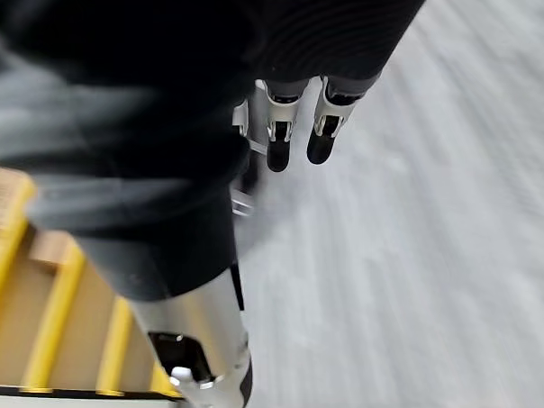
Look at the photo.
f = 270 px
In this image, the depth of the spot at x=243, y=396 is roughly 83 mm.
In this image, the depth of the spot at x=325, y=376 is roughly 812 mm.
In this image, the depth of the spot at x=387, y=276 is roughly 722 mm.
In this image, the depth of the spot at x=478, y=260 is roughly 557 mm.
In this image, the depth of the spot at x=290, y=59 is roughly 69 mm.
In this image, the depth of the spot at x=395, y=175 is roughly 776 mm.
